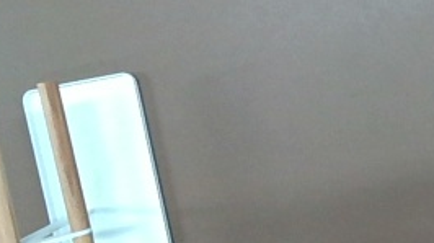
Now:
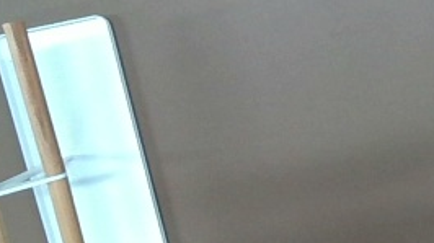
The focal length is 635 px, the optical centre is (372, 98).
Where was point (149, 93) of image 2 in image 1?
[172, 149]
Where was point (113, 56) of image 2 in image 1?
[138, 112]
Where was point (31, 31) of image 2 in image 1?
[63, 88]
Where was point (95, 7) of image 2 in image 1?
[123, 65]
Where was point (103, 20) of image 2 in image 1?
[130, 77]
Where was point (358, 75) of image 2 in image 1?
[375, 134]
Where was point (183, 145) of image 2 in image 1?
[203, 200]
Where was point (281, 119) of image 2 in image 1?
[300, 176]
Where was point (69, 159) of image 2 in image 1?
[92, 212]
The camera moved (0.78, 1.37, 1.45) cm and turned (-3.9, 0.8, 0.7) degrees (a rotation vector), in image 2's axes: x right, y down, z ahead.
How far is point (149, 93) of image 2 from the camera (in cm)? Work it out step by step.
Same point in image 1: (172, 149)
Lens distortion: small
Without the rotation = (172, 149) rotated by (3.9, -0.8, -0.7) degrees = (163, 108)
Disparity in y = 108 − 93 = 15 px
Pixels from centre = 108 − 98 = 10 px
Depth = (focal length × move down − pixels from centre × move ahead) ÷ disparity = (635 × 1.37 − 10 × 1.45) ÷ 15 = (869.95 − 14.5) ÷ 15 = 855.45 ÷ 15 = 57.0 cm
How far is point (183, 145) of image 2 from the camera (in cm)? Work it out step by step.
Same point in image 1: (203, 200)
Lens distortion: small
Without the rotation = (203, 200) rotated by (3.9, -0.8, -0.7) degrees = (196, 158)
Disparity in x = 196 − 183 = 13 px
Pixels from centre = 196 − 372 = -176 px
Depth = (focal length × move right − pixels from centre × move ahead) ÷ disparity = (635 × 0.78 − (-176) × 1.45) ÷ 13 = (495.3 − (-255.2)) ÷ 13 = 750.5 ÷ 13 = 57.7 cm
